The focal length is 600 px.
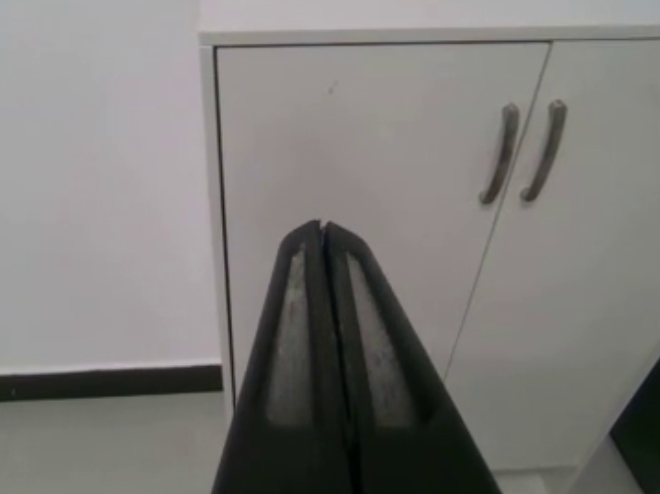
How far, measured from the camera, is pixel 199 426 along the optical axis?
101.7cm

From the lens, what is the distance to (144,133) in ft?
2.431

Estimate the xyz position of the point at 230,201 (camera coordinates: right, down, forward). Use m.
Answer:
(-0.081, -0.037, 0.484)

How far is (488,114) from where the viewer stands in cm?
48.4

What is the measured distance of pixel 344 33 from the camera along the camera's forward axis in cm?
41.5

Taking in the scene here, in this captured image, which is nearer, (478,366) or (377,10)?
(377,10)

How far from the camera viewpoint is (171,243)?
0.858 metres

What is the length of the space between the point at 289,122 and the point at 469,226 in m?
0.202

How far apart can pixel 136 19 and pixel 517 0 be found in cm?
39.9

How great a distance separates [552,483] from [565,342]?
390mm

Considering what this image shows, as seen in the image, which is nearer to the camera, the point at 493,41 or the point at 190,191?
the point at 493,41

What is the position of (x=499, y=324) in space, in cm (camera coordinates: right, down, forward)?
(17.6, 8.2, 65.6)

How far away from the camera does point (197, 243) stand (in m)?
0.858

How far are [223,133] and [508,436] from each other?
0.592 metres

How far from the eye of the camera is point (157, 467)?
95.9cm

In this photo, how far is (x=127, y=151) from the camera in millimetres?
752

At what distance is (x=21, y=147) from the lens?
72.7cm

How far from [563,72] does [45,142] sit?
585 millimetres

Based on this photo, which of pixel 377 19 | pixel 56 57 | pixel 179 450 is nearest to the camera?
pixel 377 19

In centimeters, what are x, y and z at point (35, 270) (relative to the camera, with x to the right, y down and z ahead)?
(-43.4, 3.4, 85.4)

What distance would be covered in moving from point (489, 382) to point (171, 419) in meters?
0.563

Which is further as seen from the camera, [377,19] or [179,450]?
[179,450]

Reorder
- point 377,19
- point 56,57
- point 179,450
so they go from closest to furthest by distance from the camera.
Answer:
point 377,19 → point 56,57 → point 179,450
